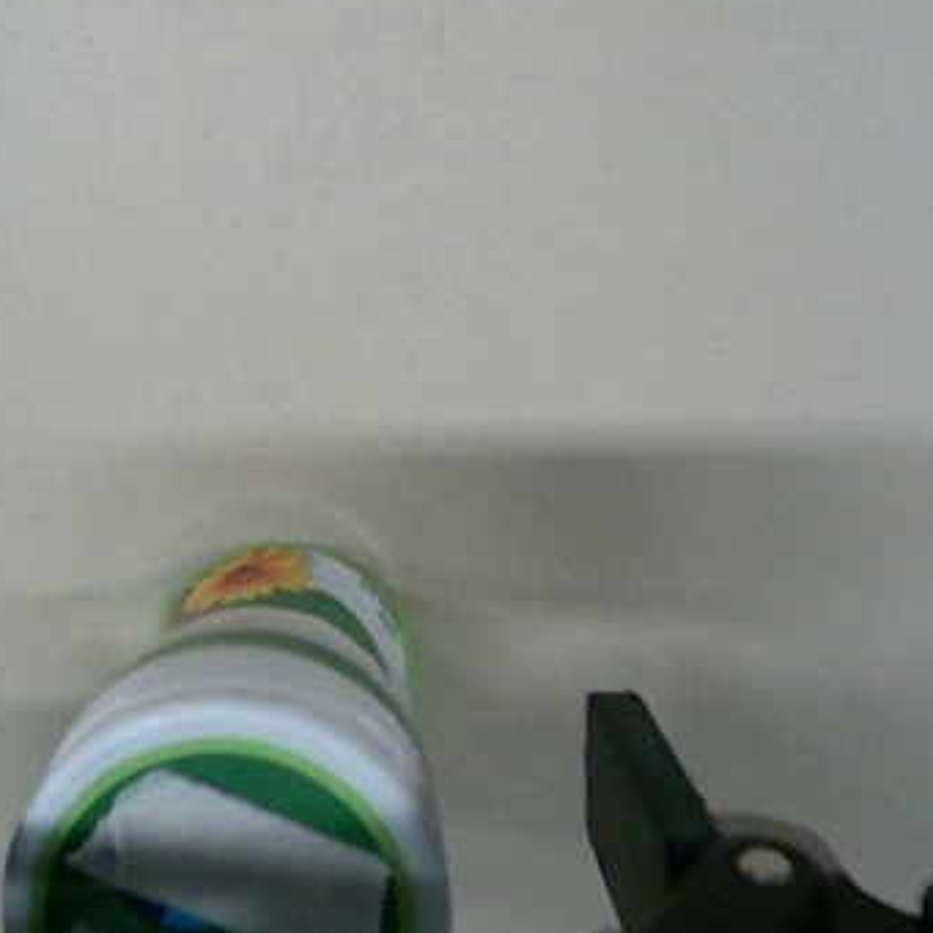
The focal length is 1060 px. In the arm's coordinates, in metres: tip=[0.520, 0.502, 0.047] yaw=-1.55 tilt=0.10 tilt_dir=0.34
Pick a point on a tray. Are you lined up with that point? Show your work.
Tray: at (775, 229)
Spot straight below the gripper: (281, 702)
Error right in the image ≈ 0.090 m
Error up in the image ≈ 0.071 m
Image right, in the arm's axes = (cos(yaw), sin(yaw)) = (cos(-1.55), sin(-1.55)) = (0.021, -1.000)
Image up, in the arm's axes = (-sin(yaw), cos(yaw)) = (1.000, 0.021)
Move = error right * image right + error up * image up = 0.090 * (0.021, -1.000) + 0.071 * (1.000, 0.021) = (0.073, -0.089) m
New position = tip + move = (0.520, 0.502) + (0.073, -0.089) = (0.593, 0.413) m
Length of the move = sqrt(0.073^2 + (-0.089)^2) = 0.115 m
Lined up (within 0.02 m)? 0.115 >= 0.02, so no
